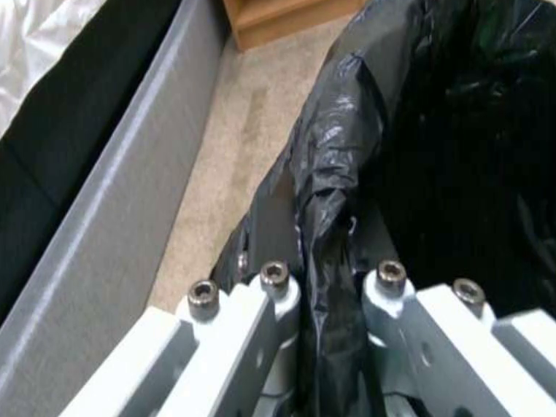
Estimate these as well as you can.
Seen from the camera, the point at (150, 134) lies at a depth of 69.1 centimeters.
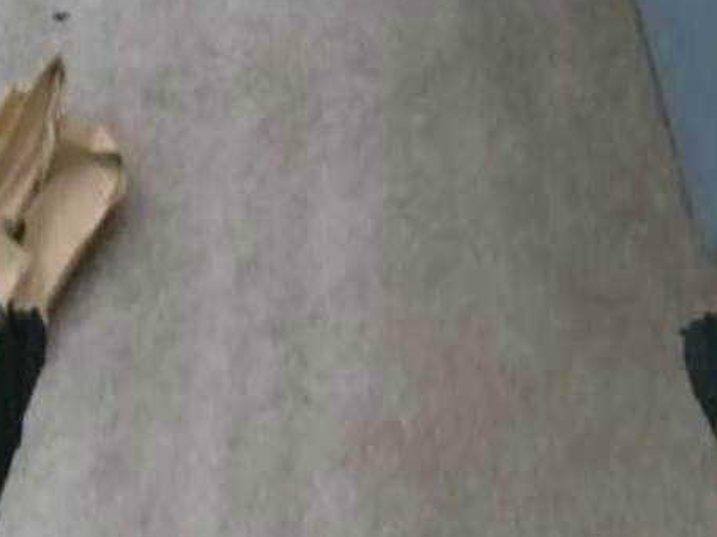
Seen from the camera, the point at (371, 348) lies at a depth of 44.6 centimeters.
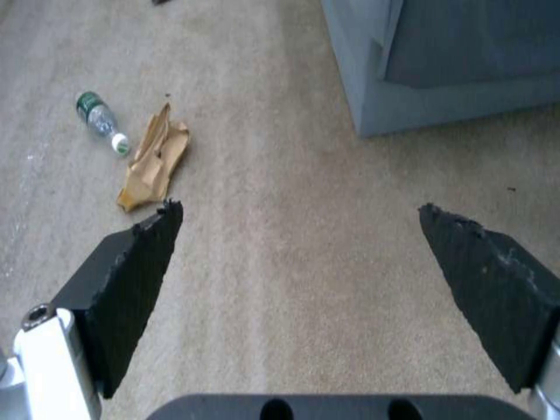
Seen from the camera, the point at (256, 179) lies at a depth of 56.8 centimeters.
